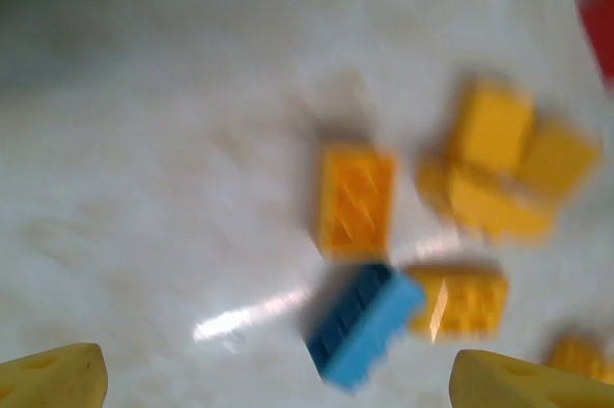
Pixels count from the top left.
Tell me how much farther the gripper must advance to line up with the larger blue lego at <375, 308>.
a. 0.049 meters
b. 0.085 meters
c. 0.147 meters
b. 0.085 meters
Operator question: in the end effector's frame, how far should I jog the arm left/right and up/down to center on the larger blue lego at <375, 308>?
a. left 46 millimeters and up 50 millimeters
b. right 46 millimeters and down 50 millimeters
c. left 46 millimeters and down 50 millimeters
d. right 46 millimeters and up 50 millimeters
b. right 46 millimeters and down 50 millimeters
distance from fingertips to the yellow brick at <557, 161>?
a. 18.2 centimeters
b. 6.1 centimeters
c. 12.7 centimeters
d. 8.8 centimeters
a. 18.2 centimeters
